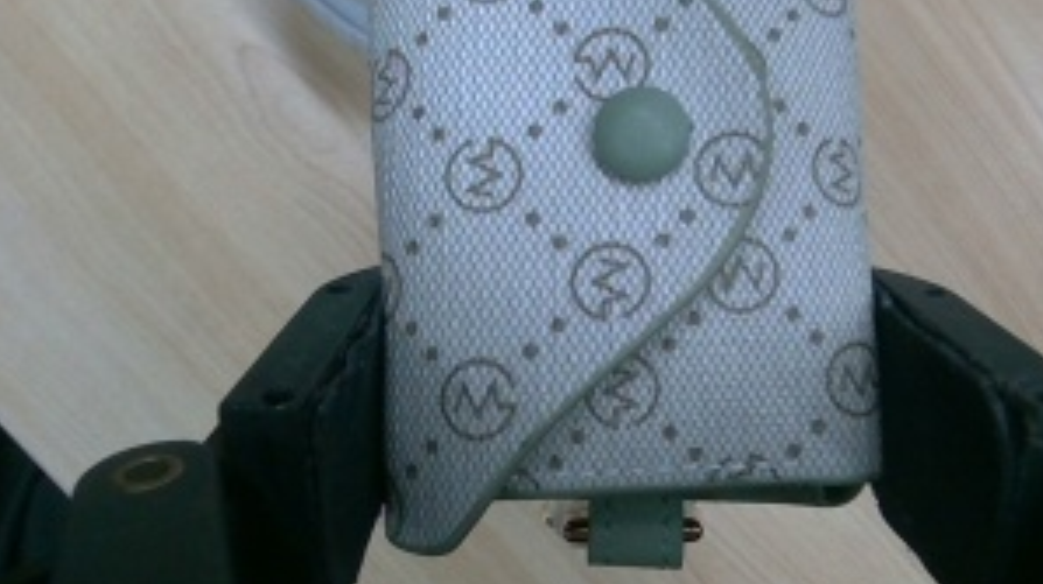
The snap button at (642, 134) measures 0.4in across.
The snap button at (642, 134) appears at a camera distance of 3.2in.
